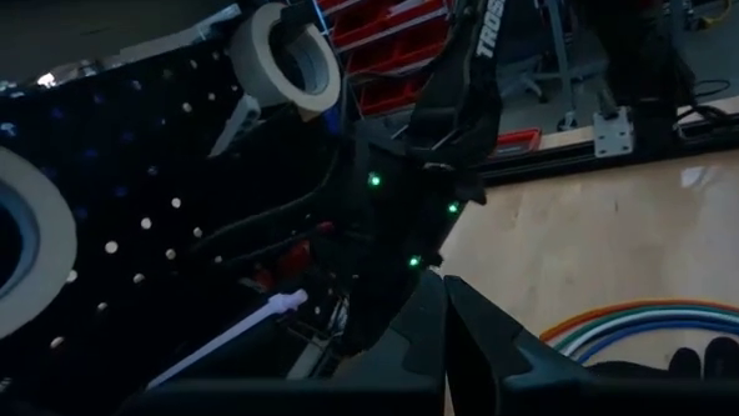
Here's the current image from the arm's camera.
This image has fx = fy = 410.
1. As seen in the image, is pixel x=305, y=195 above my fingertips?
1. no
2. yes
2
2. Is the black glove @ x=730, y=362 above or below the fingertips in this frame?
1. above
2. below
2
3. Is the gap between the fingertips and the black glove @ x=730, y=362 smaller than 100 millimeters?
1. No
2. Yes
1
